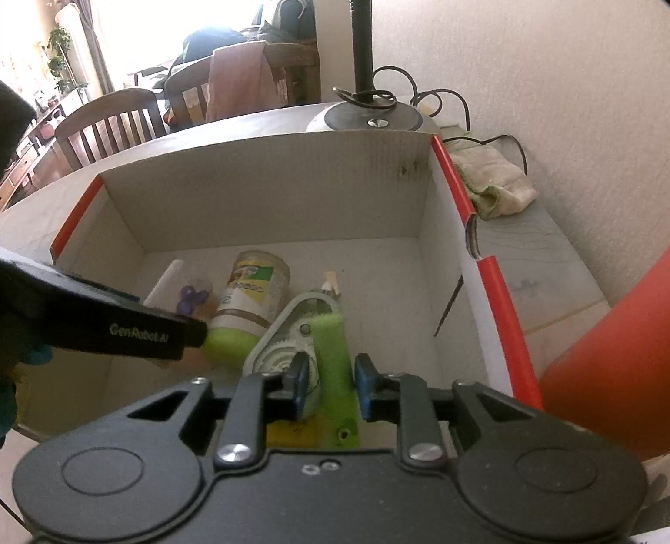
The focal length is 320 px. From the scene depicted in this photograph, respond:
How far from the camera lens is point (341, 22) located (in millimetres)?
1418

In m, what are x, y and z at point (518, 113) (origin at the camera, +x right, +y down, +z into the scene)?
(0.256, -0.224, 0.363)

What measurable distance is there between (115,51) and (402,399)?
4937 millimetres

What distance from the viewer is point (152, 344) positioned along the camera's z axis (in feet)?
0.436

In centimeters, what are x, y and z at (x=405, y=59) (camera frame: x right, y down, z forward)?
(16.6, -50.4, 63.8)

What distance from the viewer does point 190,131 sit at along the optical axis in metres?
0.457

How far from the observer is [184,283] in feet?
0.684

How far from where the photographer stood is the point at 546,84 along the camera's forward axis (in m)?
0.290

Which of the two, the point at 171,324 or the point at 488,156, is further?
the point at 488,156

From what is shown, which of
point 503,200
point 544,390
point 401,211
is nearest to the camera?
point 544,390

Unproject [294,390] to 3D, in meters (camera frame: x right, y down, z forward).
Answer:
(-0.012, 0.036, 0.094)

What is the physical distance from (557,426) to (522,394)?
1.86 inches

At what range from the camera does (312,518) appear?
0.131 ft

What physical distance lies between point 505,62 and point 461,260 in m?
0.389

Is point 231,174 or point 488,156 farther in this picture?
point 488,156

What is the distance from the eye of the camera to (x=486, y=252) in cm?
27.3

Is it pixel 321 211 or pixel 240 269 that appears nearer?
pixel 240 269

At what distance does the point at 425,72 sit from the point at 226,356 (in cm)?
66.4

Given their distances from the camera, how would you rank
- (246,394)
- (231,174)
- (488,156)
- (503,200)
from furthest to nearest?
(488,156), (503,200), (231,174), (246,394)

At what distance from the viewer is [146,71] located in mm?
2278

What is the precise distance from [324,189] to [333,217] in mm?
29

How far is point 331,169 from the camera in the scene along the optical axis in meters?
0.228

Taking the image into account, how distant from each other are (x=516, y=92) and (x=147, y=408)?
501 mm
